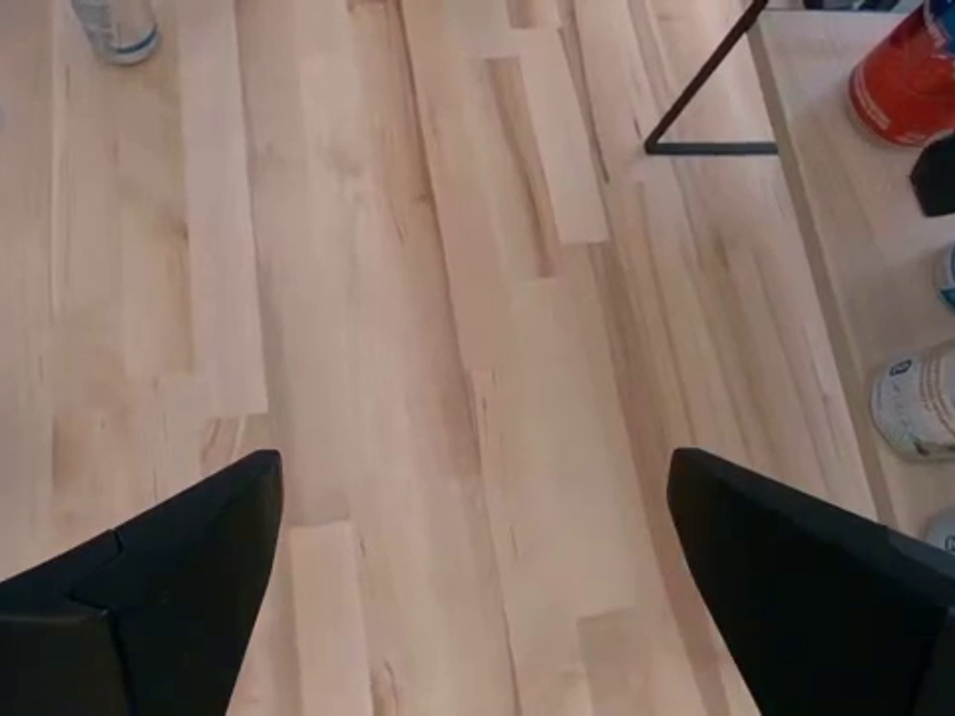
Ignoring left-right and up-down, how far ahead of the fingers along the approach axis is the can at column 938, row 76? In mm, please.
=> About 266 mm along the axis.
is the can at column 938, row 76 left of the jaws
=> no
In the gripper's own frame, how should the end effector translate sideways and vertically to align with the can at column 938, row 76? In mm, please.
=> It's 256 mm right and 78 mm up.
